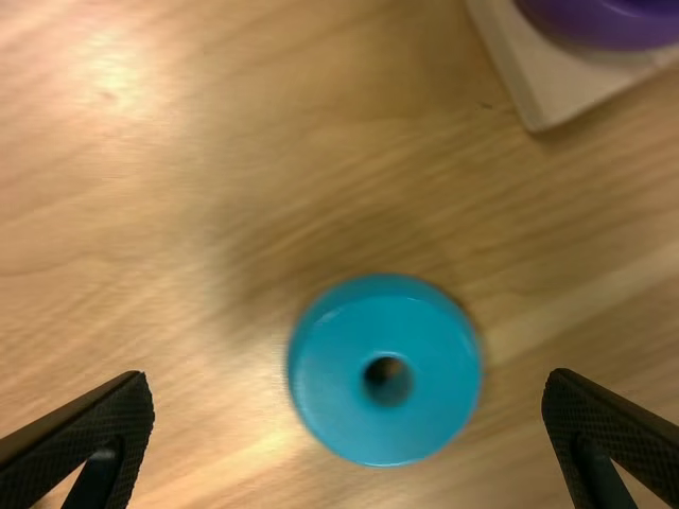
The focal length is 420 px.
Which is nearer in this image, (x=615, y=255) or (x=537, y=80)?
(x=537, y=80)

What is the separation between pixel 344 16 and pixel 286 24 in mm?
18

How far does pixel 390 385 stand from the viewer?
0.137m

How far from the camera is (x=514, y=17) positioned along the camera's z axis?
11.1 centimetres

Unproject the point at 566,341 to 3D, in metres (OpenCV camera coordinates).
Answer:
(0.079, 0.032, 0.146)

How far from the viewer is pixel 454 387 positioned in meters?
0.127

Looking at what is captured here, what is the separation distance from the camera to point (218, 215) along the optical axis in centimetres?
13.7

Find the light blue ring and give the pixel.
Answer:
(329, 393)

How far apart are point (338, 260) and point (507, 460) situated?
99 millimetres

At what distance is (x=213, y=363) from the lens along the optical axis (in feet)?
0.477

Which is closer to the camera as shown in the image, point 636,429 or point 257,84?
point 636,429

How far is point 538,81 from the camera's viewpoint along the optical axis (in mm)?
113

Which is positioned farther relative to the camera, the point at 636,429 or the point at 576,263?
the point at 576,263

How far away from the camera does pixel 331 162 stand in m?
0.135

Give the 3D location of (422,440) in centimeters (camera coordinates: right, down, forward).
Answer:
(2.5, 5.9, 12.9)

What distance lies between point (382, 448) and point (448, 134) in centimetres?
10.2

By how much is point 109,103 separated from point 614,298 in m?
0.181

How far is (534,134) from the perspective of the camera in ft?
0.441
